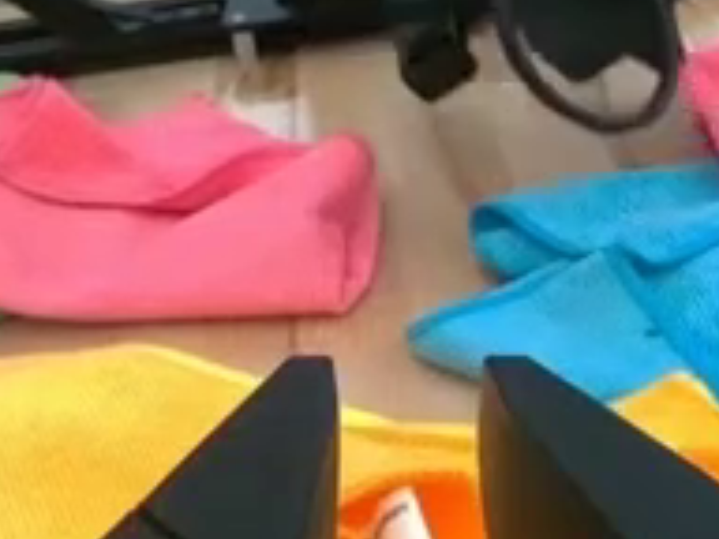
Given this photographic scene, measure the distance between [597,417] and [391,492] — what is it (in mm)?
177

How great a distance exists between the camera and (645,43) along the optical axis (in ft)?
1.423

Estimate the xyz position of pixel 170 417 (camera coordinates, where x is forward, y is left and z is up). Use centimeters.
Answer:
(34.2, 5.3, -4.1)

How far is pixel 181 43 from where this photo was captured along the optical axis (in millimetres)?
711

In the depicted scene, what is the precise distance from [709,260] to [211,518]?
347 millimetres

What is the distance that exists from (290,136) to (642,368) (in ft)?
0.894

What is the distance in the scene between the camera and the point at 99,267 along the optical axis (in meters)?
0.457

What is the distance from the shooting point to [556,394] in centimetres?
9.7

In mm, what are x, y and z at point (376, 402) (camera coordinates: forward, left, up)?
(394, -5, -42)

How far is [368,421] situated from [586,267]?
0.095 m

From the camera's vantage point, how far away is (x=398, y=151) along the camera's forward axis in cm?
56.2

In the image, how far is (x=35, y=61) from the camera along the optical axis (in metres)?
0.714

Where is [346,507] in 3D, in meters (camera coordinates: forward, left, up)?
(0.265, 0.003, -0.051)

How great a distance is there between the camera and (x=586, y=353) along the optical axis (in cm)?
37.6

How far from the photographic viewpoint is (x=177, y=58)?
0.714m

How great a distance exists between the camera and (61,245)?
0.468 m
